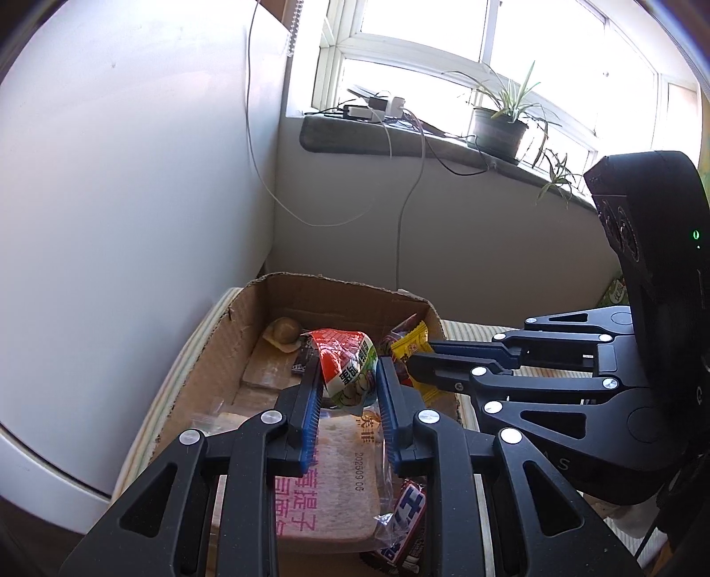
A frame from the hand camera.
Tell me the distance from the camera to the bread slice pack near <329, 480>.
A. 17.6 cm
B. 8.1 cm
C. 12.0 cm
C.
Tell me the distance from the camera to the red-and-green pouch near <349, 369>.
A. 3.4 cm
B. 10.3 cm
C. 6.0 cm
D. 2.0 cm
B.
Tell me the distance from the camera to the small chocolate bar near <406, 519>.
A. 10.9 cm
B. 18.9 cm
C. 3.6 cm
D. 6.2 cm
A.
